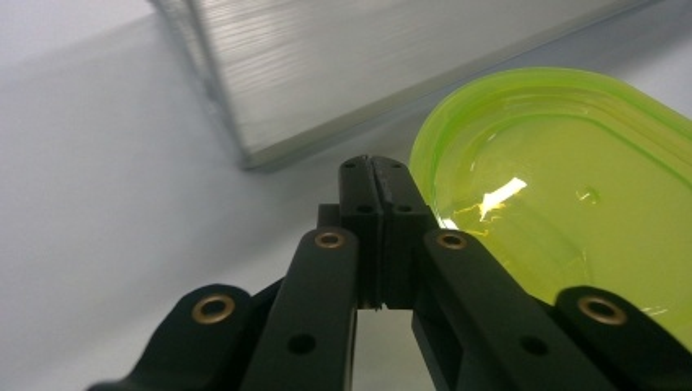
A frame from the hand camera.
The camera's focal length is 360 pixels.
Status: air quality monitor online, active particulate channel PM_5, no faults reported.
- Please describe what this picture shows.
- A closed black gripper is positioned above a white surface, with a translucent yellow-green container on the right and a pale, clear-sided object at the top.
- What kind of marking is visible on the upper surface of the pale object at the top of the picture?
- Fine streaks or lines
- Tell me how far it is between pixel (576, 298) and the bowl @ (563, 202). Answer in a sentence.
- The estimated distance from the bowl @ (563, 202) to pixel (576, 298) is 12.4 cm.
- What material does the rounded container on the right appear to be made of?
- Translucent plastic
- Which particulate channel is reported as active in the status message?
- PM_5
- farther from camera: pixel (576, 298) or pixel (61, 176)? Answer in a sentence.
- Looking at pixel (576, 298) and pixel (61, 176), the one further back is pixel (61, 176).
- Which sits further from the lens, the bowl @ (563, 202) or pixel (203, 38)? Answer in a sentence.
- Comparing pixel (203, 38) with the bowl @ (563, 202), the object at greater depth is pixel (203, 38).
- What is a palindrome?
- A palindrome is a word or phrase that reads the same forwards and backwards.
